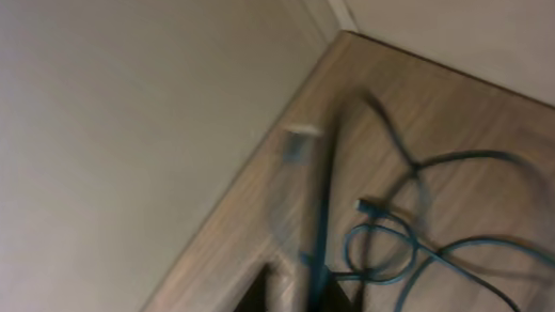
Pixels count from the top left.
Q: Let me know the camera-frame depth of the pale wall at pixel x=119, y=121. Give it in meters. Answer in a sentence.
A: The distance from the camera to the pale wall at pixel x=119, y=121 is 0.39 meters.
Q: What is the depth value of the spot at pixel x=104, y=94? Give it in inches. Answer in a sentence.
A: Measured from the camera, the spot at pixel x=104, y=94 is 14 inches away.
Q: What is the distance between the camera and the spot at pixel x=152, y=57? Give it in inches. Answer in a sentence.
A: From the viewpoint of this photo, the spot at pixel x=152, y=57 is 15 inches away.
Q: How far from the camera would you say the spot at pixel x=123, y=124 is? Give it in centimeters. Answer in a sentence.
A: The spot at pixel x=123, y=124 lies at roughly 39 centimeters from the camera.
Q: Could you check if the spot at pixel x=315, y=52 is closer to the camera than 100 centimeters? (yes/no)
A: Yes
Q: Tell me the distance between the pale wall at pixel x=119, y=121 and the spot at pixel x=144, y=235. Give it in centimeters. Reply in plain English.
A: Straight-line distance, the pale wall at pixel x=119, y=121 to the spot at pixel x=144, y=235: 18 centimeters.
